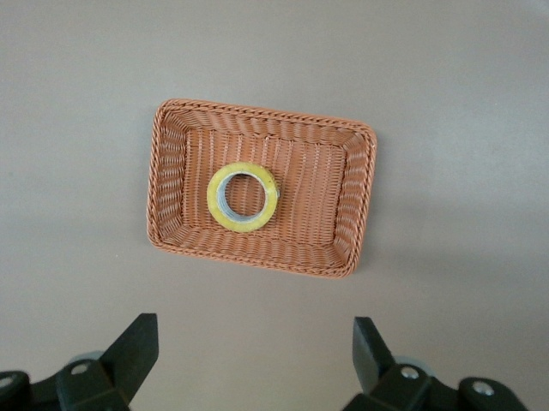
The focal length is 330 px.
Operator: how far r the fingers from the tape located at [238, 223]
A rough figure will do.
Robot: 0.39 metres
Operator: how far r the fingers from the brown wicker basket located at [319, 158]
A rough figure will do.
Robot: 0.43 metres
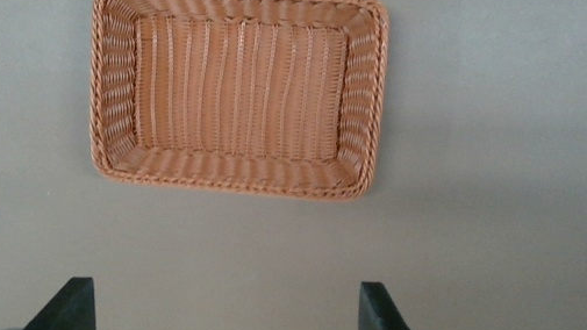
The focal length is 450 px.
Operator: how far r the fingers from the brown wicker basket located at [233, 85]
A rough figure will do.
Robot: 0.45 metres
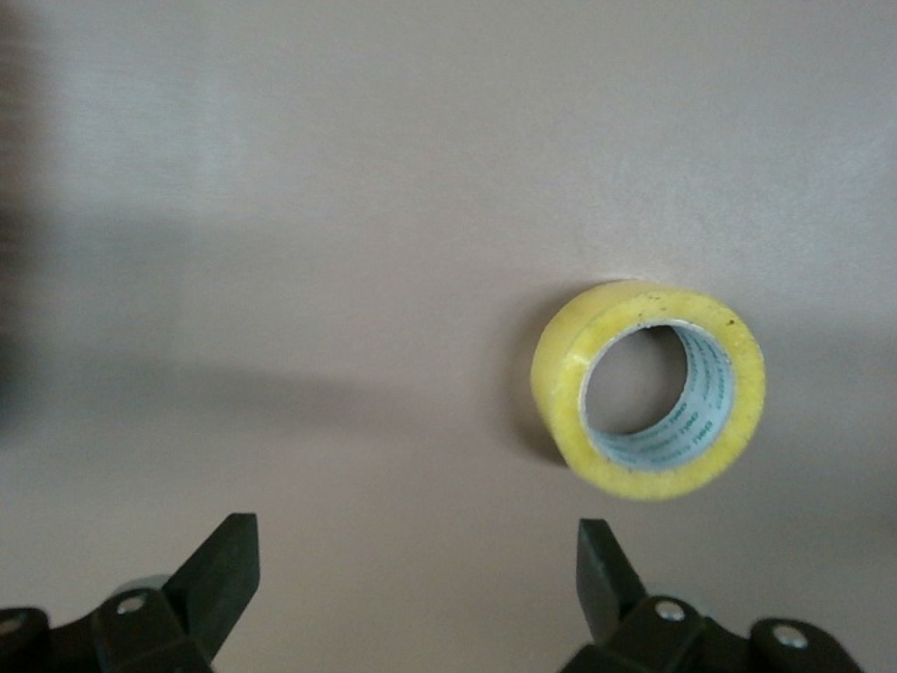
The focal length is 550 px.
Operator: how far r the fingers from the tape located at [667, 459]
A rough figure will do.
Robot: 0.18 metres
